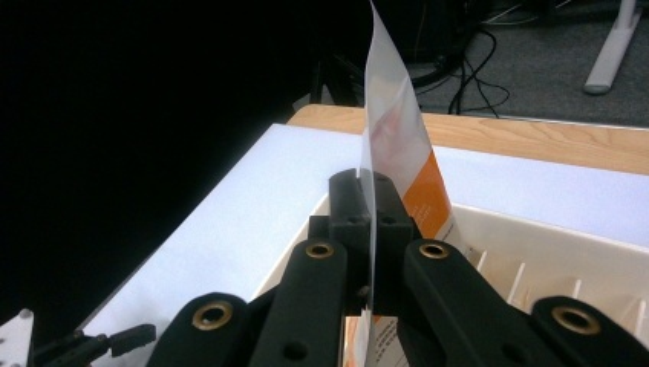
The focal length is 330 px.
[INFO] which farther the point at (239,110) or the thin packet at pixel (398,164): The point at (239,110).
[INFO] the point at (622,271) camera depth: 0.174 meters.
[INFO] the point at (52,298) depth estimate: 0.991 meters.
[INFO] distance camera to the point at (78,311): 1.060 meters.
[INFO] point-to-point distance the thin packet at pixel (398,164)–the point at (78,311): 1.304 meters.
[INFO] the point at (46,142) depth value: 0.887 meters.
